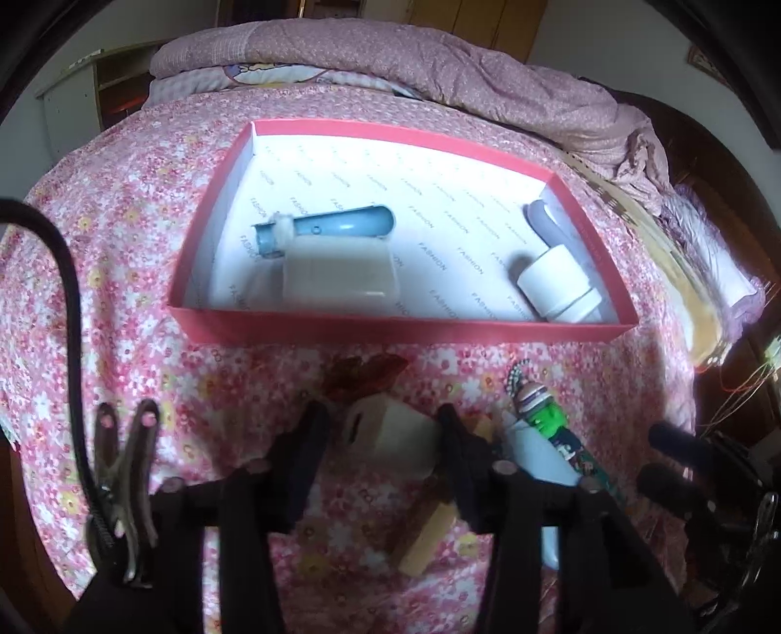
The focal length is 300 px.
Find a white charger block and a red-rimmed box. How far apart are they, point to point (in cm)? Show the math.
White charger block: at (386, 434), depth ≈ 9.4 cm
Red-rimmed box: at (201, 324), depth ≈ 10.8 cm
Difference in the image plane ≈ 8.4 cm
Depth difference = 10.8 - 9.4 = 1.4 cm
Straight-line distance = √(difference in the image plane² + depth difference²) = √(8.4² + 1.4²) = 8.5 cm
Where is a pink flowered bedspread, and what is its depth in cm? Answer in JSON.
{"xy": [323, 575], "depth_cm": 8.9}
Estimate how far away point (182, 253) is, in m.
0.11
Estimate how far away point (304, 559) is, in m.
0.09
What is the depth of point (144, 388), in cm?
10.8
